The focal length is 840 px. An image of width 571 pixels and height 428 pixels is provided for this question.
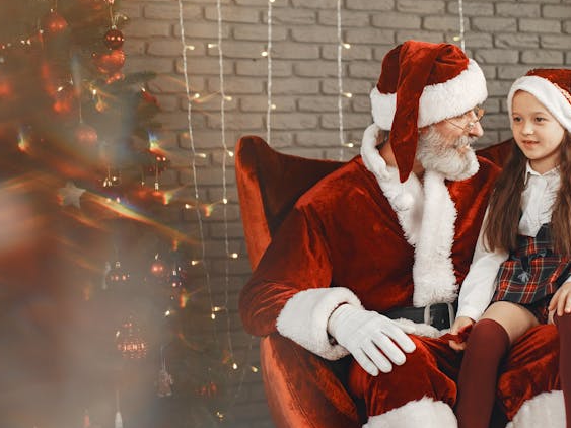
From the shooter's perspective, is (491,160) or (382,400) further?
(491,160)

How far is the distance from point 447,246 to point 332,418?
63cm

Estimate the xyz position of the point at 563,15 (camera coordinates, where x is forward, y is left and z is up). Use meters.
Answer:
(3.69, -1.24, 0.88)

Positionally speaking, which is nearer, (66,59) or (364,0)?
(66,59)

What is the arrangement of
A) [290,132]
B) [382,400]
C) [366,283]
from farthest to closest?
[290,132] → [366,283] → [382,400]

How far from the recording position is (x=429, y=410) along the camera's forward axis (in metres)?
1.93

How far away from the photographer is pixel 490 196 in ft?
8.20

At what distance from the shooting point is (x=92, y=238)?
2642mm

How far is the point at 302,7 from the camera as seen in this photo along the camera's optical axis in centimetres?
336

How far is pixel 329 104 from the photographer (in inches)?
134

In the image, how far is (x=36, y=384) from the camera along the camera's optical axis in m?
2.69

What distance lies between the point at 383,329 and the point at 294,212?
537 mm

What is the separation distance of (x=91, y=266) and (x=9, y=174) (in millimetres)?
375

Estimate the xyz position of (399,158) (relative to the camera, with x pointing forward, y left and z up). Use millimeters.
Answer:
(2270, -309, 150)

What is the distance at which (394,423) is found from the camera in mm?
1937

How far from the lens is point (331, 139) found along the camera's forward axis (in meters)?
3.42

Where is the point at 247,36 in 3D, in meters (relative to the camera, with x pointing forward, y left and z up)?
(3.31, 0.15, 0.70)

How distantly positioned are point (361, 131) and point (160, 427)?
1.44m

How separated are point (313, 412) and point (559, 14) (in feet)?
7.85

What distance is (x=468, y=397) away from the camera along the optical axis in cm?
201

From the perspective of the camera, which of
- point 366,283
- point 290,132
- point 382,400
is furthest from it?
point 290,132

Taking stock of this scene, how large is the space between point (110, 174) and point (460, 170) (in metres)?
1.09

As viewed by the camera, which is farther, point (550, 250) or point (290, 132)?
point (290, 132)
